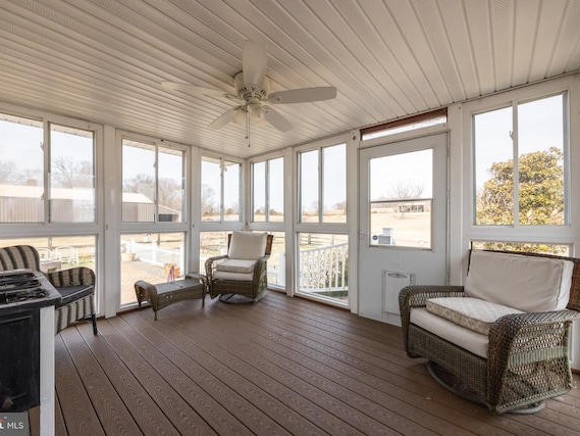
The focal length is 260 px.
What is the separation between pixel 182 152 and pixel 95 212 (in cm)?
161

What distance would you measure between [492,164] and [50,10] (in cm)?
378

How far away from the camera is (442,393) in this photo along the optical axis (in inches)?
77.0

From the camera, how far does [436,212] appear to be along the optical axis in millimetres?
3022

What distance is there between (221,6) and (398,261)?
3056 mm

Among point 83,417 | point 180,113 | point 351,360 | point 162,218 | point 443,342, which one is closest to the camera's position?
point 83,417

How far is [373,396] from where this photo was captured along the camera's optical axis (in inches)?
75.0

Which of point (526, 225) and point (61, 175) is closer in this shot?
point (526, 225)

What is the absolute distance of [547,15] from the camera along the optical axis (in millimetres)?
1624

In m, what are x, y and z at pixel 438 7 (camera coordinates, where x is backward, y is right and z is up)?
(-1.56, 0.87, 1.23)

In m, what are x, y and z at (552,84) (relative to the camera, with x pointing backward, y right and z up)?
(-2.38, 2.33, 1.18)

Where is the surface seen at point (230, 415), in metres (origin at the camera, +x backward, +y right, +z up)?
(-1.70, -0.39, -1.29)

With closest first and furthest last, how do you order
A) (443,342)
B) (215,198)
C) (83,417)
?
(83,417) < (443,342) < (215,198)

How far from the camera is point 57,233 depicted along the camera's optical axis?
3.10 metres

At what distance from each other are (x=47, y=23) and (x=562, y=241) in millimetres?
4227

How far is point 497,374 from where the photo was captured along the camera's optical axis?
1662 millimetres

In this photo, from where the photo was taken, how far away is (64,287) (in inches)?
108

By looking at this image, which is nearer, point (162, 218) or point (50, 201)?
point (50, 201)

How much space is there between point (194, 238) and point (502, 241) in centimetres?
410

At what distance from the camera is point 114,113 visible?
3035 mm

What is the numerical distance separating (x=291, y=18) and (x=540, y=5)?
1442 millimetres

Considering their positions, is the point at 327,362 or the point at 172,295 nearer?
the point at 327,362

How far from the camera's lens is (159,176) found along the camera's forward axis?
13.2ft
